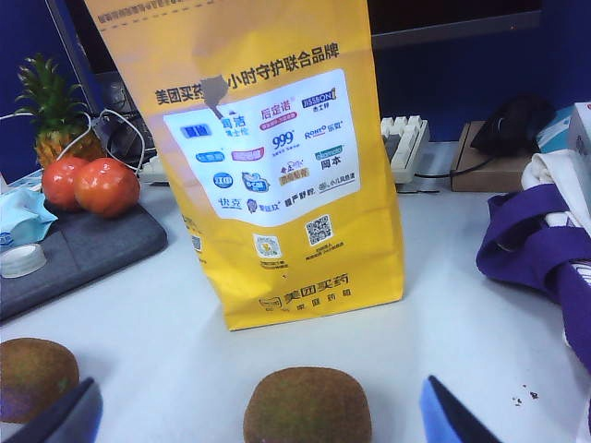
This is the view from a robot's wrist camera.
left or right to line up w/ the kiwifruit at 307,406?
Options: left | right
right
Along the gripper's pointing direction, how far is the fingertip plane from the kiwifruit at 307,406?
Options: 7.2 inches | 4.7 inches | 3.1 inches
3.1 inches
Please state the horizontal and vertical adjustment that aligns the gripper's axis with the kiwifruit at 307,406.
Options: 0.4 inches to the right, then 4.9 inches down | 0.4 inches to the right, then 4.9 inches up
0.4 inches to the right, then 4.9 inches down
